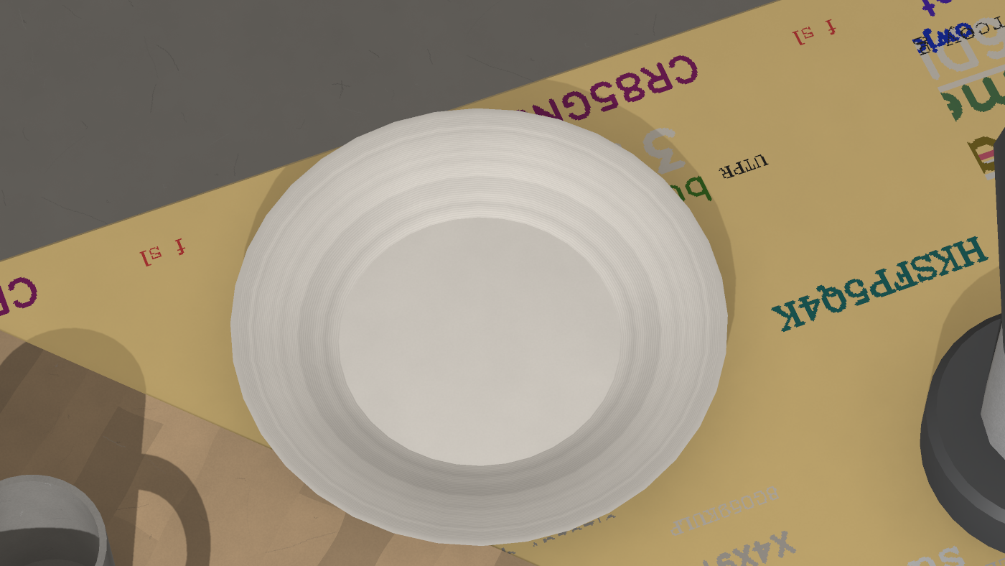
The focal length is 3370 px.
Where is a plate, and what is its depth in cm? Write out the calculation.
Pixel: (479, 327)
Endpoints: (231, 312), (726, 341)
Apparent size = √((726 - 231)² + (341 - 312)²) = 496 px
Real size ≈ 21.8 cm
Depth = focal length · real size / apparent size = 3370 · 21.8 / 496 = 148.1 cm
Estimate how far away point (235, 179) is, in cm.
253.8
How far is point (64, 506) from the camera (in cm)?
139.8
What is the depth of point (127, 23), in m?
2.607
